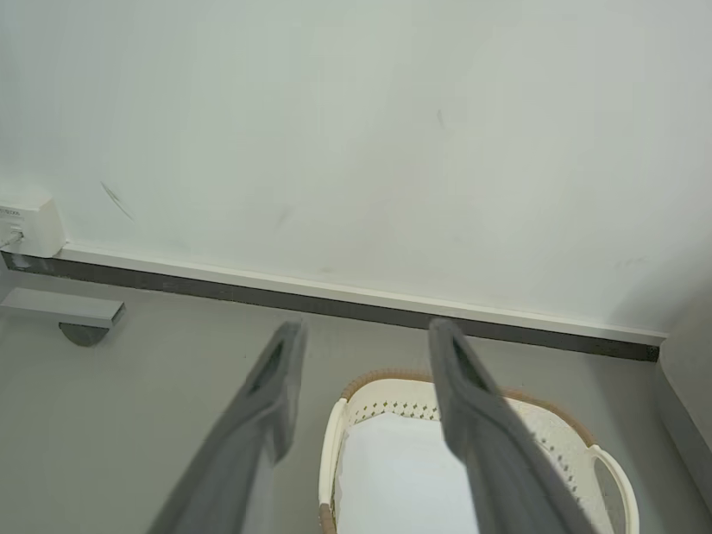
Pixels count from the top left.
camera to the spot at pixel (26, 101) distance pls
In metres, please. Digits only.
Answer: 0.601
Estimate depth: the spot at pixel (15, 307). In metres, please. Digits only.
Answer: 0.603
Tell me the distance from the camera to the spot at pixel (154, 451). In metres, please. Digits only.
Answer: 0.531
